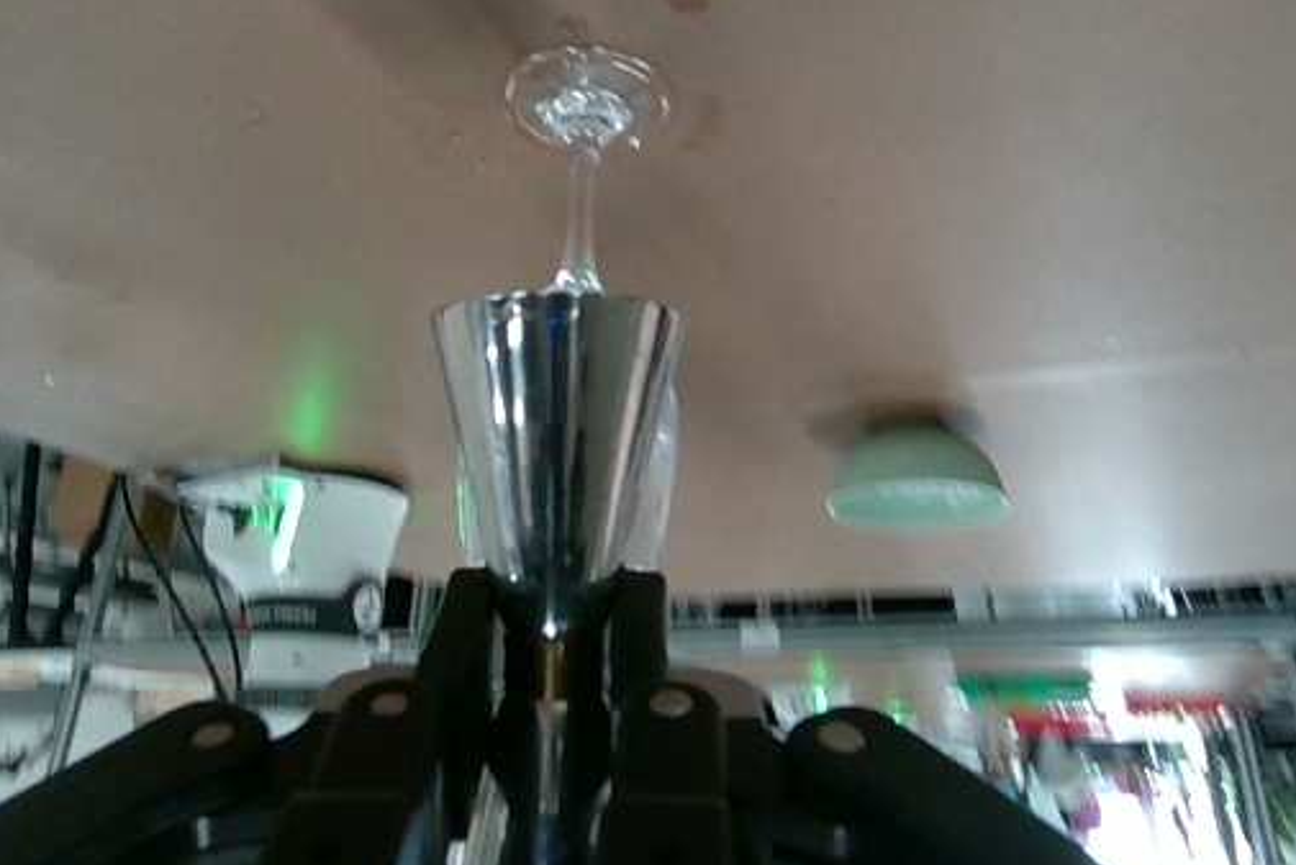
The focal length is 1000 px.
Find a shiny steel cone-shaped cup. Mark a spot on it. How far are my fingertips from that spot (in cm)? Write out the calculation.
Where the fingertips would meet: at (553, 667), depth ≈ 16.4 cm
Shiny steel cone-shaped cup: at (560, 376), depth ≈ 14.2 cm
Ahead = object depth - fingertip depth = 14.2 - 16.4 = -2.2 cm
Right of the fingertips ≈ 0.2 cm
Down from the fingertips ≈ -5.0 cm
Total distance = sqrt(ahead^2 + right^2 + down^2) = sqrt((-2.2)^2 + 0.2^2 + (-5.0)^2) = 5.5 cm
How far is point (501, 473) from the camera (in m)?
0.145
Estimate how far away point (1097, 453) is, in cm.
80.9
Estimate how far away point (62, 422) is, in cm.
81.9
